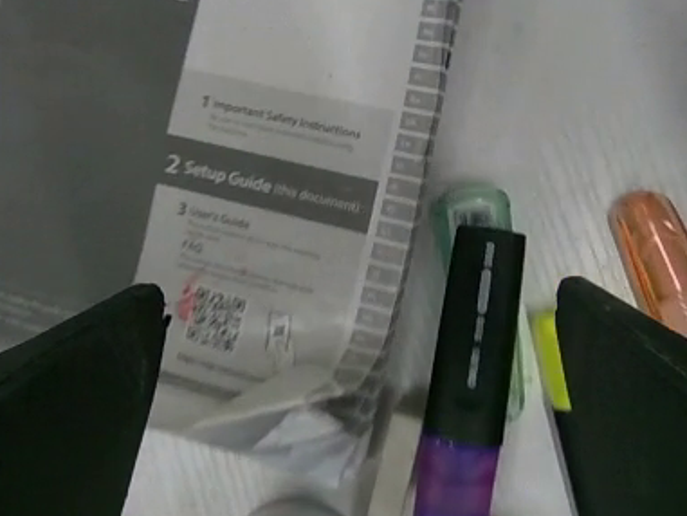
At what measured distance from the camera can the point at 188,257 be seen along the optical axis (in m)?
0.28

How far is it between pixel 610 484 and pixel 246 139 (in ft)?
0.65

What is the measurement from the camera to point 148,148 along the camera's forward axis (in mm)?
282

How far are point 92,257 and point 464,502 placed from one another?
16.7cm

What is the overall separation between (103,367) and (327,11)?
0.19m

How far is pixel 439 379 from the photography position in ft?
0.81

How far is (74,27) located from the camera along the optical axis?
28.5cm

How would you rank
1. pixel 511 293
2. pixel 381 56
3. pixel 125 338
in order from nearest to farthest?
pixel 125 338 → pixel 511 293 → pixel 381 56

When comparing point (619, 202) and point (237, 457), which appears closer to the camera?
point (619, 202)

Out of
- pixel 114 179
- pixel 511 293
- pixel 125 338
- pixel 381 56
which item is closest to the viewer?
pixel 125 338

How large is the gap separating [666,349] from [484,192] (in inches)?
6.14

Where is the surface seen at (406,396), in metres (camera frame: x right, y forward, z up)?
(0.024, 0.273, -0.052)

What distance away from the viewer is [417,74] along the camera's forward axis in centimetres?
24.6

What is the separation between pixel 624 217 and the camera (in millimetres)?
250

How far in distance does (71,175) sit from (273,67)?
3.60 inches

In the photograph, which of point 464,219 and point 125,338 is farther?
point 464,219

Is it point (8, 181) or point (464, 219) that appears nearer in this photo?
point (464, 219)

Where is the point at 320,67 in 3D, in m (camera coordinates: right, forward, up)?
(-0.009, 0.269, 0.073)

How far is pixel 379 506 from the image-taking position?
270 millimetres

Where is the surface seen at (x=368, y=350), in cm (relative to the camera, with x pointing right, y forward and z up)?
(0.9, 25.2, -3.2)

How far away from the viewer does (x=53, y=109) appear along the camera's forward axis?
0.943ft

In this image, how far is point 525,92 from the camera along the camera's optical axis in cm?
25.8

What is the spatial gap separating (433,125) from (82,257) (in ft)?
0.48
